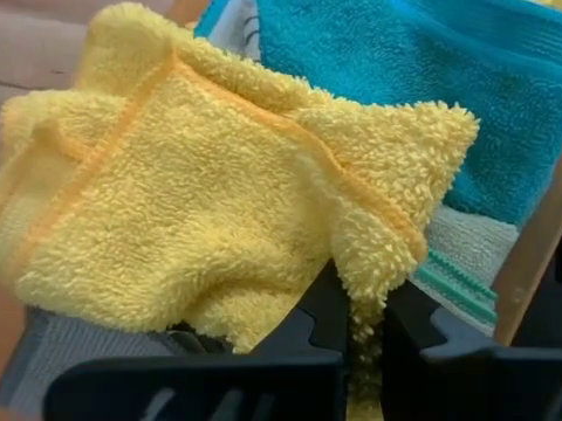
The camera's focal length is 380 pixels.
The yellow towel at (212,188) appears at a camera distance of 11.1 centimeters.
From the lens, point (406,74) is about 13.9 centimeters away.
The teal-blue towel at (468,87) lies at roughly 13.5 centimeters from the camera.
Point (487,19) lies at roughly 13.2 centimeters from the camera.
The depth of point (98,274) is 10.9 centimeters.
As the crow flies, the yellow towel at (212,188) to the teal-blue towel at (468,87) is 10.1 centimeters.
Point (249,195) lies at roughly 10.9 centimeters from the camera.
